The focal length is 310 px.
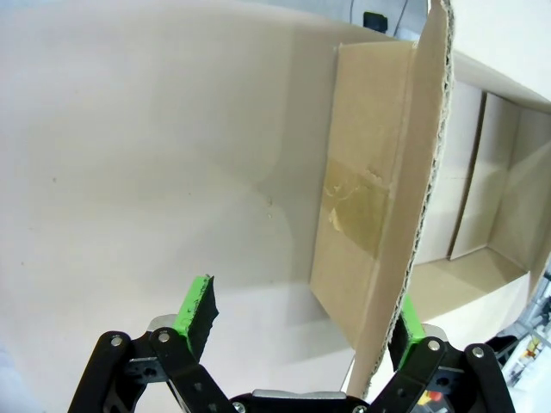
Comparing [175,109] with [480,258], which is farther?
[480,258]

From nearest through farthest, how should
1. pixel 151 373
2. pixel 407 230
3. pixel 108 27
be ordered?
pixel 151 373 < pixel 407 230 < pixel 108 27

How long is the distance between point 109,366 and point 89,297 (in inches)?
8.96

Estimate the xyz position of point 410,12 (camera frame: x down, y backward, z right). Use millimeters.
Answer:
(-201, -251, 136)

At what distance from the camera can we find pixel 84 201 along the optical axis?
0.227m

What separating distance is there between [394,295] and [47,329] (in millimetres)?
335

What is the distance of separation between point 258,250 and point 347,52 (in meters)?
0.199

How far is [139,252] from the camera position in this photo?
0.856 feet

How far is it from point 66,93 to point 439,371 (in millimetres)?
279

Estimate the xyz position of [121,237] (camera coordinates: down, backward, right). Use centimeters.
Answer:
(2.3, -25.0, -13.5)

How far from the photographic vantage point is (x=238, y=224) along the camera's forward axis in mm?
282

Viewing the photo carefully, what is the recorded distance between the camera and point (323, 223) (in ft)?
0.981

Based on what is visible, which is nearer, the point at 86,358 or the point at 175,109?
the point at 175,109

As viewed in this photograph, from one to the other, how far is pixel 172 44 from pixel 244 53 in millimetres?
57

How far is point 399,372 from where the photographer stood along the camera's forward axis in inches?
3.15

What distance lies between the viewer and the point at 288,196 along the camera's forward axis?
0.289 m

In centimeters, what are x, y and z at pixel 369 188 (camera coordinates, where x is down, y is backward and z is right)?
(-1.6, -22.1, 6.8)

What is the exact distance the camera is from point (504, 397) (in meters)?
0.060

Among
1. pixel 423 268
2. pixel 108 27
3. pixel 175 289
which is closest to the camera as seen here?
pixel 108 27

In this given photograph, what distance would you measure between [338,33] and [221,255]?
0.231m

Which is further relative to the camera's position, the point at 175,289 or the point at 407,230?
the point at 175,289

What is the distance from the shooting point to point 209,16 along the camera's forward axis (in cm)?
20.5

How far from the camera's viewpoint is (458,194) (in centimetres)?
37.0
